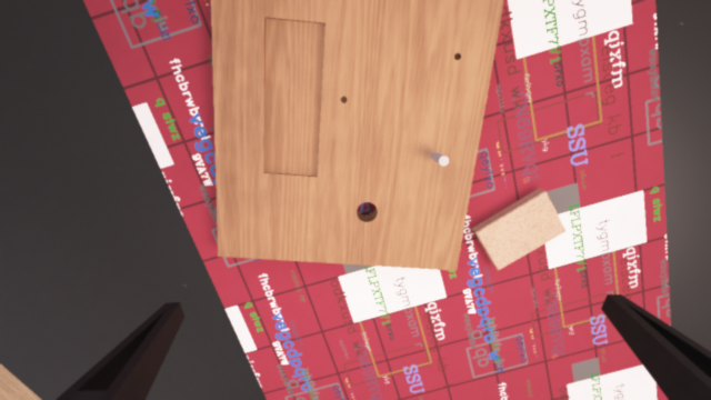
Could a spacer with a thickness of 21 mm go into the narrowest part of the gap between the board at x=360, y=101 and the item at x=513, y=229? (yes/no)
No
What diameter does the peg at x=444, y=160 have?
6 mm
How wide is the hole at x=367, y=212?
15 mm
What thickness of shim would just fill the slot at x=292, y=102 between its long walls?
38 mm
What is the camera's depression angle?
74 deg
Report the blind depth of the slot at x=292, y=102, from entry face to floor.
4 mm
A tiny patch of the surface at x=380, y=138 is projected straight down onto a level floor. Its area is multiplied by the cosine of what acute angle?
0 deg
